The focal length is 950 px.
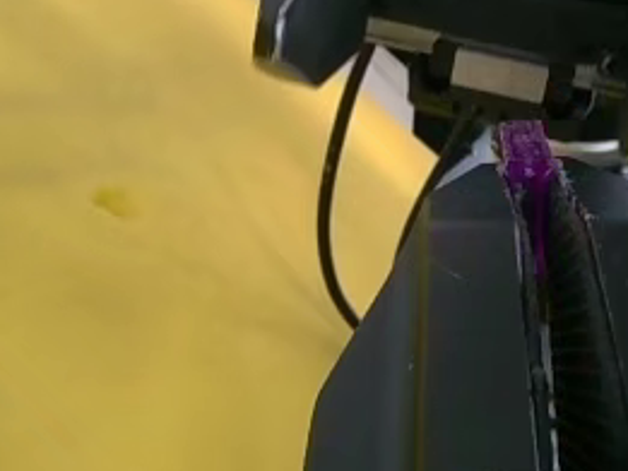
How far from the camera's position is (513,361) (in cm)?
6.5

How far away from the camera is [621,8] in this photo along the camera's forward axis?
17.7cm

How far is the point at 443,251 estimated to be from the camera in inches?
2.95

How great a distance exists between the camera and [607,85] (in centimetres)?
18.1

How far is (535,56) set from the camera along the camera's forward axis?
0.185m

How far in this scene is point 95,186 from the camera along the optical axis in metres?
0.354

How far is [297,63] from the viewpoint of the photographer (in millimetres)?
156

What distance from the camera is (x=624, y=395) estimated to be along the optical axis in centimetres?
6.2

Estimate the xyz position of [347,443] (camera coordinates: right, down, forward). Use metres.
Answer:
(0.002, 0.014, 0.065)

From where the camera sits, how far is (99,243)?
334 millimetres
